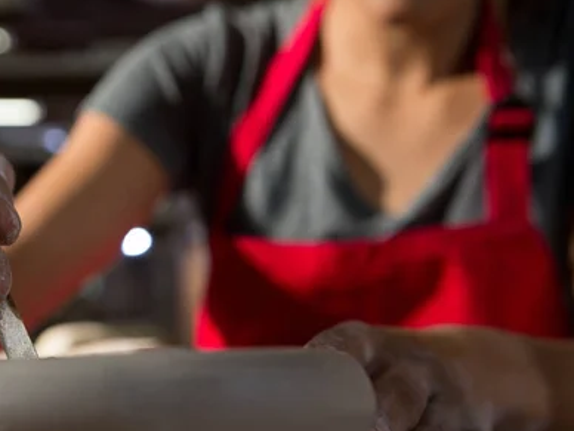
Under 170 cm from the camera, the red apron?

Yes.

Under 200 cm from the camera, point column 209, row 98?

Yes.

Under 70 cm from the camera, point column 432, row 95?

No.

